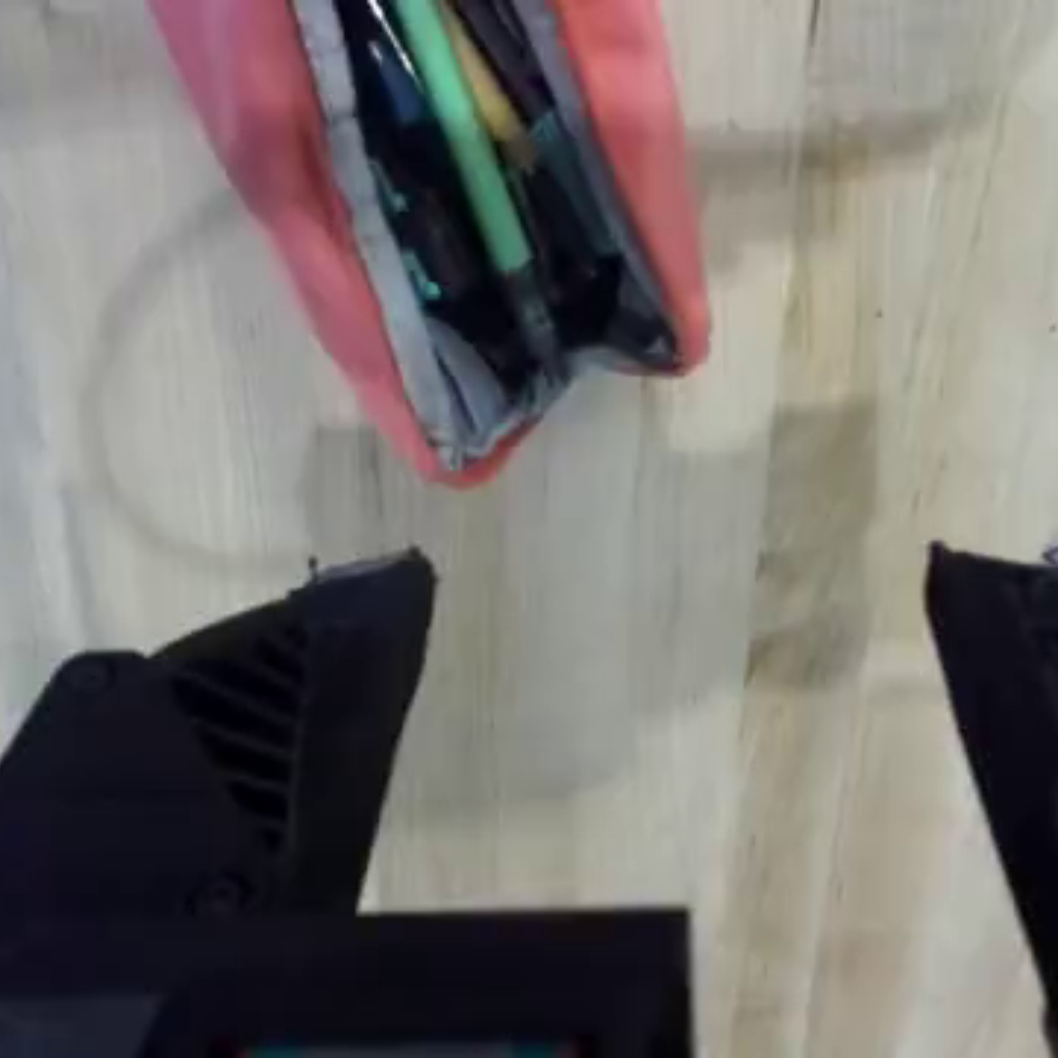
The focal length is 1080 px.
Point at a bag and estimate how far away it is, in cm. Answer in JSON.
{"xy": [462, 312], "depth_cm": 29.4}
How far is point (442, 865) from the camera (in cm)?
41.4
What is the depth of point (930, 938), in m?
0.476
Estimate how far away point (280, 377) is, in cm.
33.3
